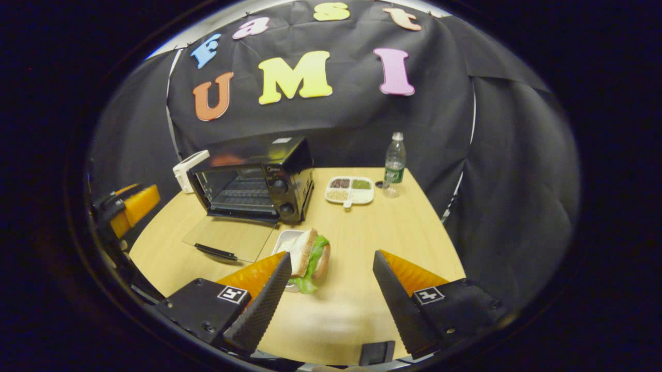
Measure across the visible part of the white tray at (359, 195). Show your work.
Physical span ≈ 16.0 cm
Edges: (325, 192), (374, 192)
Span in pixels = 374 - 325 = 49 px
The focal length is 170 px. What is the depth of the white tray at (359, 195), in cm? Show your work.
Distance = focal length * physical span / span in pixels = 170 * 16.0 / 49 = 55.5 cm
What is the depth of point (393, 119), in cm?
62.9
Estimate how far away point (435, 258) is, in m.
0.302
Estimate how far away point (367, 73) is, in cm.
52.7
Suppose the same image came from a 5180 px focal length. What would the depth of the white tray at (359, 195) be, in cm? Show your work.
Distance = focal length * physical span / span in pixels = 5180 * 16.0 / 49 = 1691.4 cm
